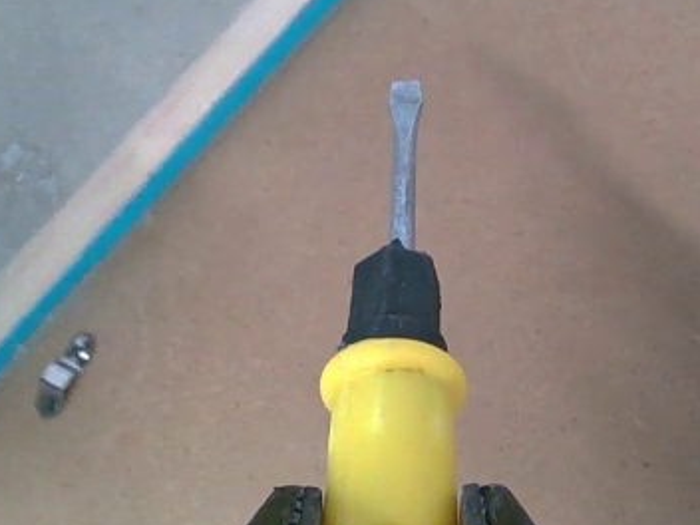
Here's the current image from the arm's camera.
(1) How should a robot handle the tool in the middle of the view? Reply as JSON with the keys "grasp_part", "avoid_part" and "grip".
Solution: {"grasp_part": "handle", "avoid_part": "metal tip", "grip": "firm"}
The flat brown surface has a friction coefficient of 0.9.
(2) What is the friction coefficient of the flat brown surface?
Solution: The friction coefficient of the flat brown surface is 0.9.
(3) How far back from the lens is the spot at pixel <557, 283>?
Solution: 18.0 centimeters.
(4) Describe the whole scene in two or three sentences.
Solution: A flathead screwdriver with a yellow and black handle points away from the camera over a flat brown surface, with dark gripper fingers on either side of its handle. A small shiny metal piece lies at the lower left. A pale strip with a teal edge runs diagonally across the upper left corner, with a grey area beyond it.
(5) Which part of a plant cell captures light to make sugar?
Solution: The chloroplast
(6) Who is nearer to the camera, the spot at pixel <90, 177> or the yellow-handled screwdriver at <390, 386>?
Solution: The yellow-handled screwdriver at <390, 386>.
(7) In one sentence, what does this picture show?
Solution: It shows a yellow and black flathead screwdriver between two gripper fingers above a brown surface.
